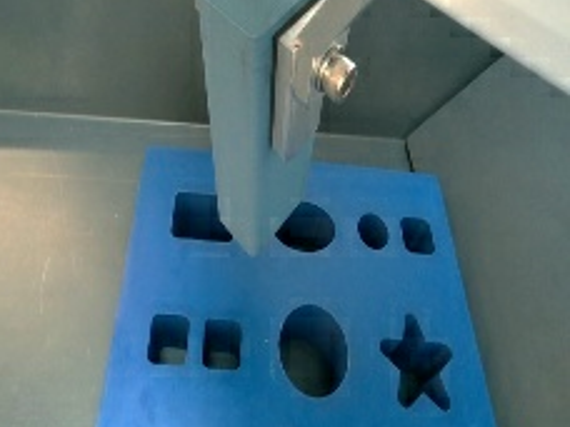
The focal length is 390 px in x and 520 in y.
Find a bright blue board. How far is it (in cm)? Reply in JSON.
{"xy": [166, 425], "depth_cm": 21.6}
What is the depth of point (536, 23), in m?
0.060
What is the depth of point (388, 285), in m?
0.264
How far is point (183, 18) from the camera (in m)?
0.330
